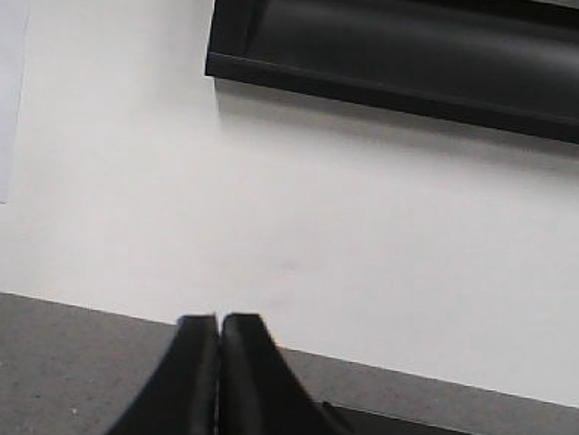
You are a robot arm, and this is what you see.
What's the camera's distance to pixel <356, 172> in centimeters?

80.1

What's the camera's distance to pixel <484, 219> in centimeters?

81.8

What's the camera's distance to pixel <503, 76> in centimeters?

72.1

